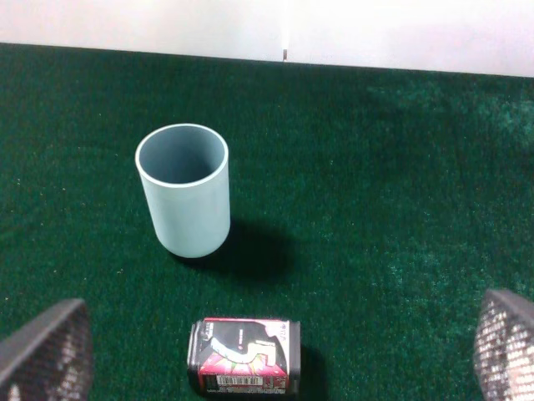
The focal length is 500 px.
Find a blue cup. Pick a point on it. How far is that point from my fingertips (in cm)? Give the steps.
Where the fingertips would meet: pixel (284, 332), depth: about 12.0 cm
Blue cup: pixel (183, 187), depth: about 36.9 cm
Ahead = object depth - fingertip depth = 36.9 - 12.0 = 24.9 cm
Right of the fingertips: about -6.4 cm
Down from the fingertips: about -4.3 cm
Distance = sqrt(ahead^2 + right^2 + down^2) = sqrt(24.9^2 + (-6.4)^2 + (-4.3)^2) = 26.1 cm
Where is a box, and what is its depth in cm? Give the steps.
Position in the image: (244, 355)
Opposite edges: (188, 356), (300, 356)
Apparent size = 300 - 188 = 112 px
Physical size: about 7.8 cm
Distance = focal length * physical size / apparent size = 500 * 7.8 / 112 = 34.8 cm
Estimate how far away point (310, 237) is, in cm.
46.8
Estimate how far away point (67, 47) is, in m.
0.683
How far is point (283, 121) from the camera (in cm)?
58.0
